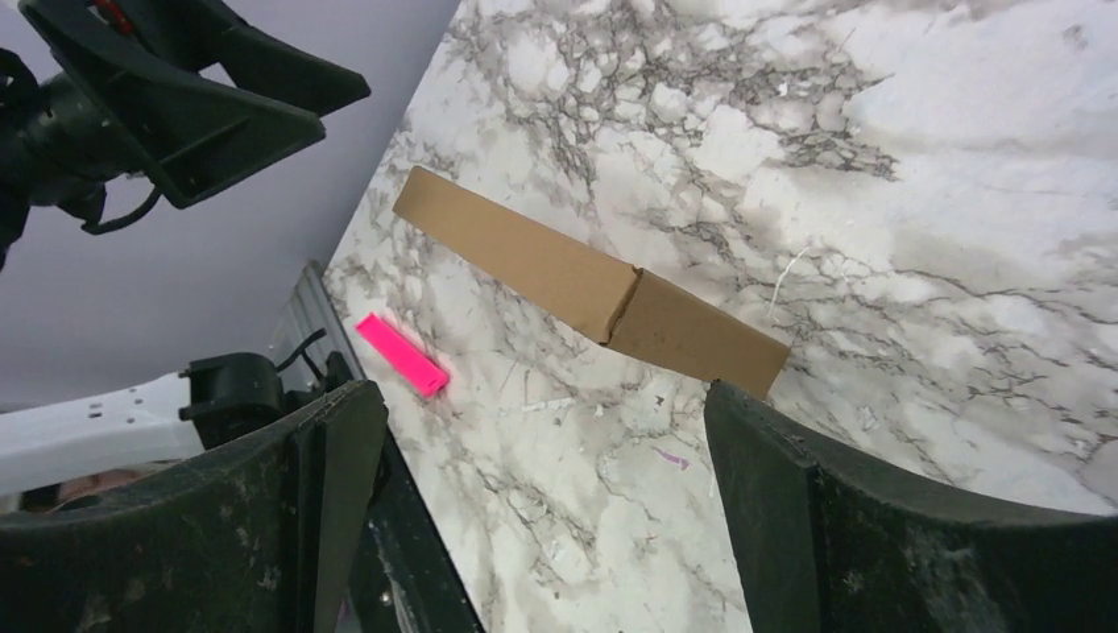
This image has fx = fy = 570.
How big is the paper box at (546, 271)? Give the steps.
Physical span ≈ 23.3 cm
Edges: (396, 203), (776, 377)
Span in pixels = √((776 - 396)² + (377 - 203)²) = 418 px
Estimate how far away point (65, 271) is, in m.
0.635
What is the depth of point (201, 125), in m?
0.278
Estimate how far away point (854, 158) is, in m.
0.292
